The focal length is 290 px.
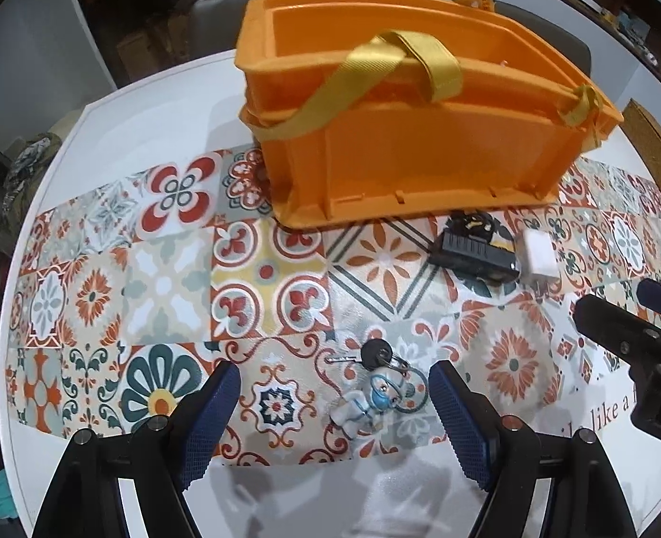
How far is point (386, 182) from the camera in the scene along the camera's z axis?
0.216 metres

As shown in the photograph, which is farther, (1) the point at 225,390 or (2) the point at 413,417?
(2) the point at 413,417

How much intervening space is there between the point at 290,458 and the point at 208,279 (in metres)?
0.149

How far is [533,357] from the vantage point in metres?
0.191

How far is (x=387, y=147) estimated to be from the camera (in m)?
0.174

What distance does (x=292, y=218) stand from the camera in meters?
0.221

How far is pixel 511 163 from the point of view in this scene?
0.201 meters

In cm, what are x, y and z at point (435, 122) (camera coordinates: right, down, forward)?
(6.2, -8.8, 15.0)

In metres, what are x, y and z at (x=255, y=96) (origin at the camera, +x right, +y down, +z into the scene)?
(-0.035, -0.082, 0.118)

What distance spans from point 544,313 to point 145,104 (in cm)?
59.1

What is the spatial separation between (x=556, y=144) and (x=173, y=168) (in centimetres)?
37.0

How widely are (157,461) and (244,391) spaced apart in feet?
0.454

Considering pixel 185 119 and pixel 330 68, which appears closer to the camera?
pixel 330 68

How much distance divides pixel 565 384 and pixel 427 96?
25.0 cm

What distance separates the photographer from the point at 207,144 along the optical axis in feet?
0.939

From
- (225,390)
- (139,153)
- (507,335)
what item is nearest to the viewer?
(225,390)

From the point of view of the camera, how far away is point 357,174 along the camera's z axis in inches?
7.89

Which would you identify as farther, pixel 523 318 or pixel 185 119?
pixel 185 119

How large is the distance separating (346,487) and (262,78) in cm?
24.2

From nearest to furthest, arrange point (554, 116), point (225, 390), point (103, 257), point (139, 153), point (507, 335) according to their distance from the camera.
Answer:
1. point (225, 390)
2. point (554, 116)
3. point (507, 335)
4. point (103, 257)
5. point (139, 153)

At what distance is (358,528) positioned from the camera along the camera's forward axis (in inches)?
5.66

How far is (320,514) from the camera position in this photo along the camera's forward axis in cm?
14.9

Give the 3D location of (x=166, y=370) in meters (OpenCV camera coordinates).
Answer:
(-0.128, 0.076, 0.190)
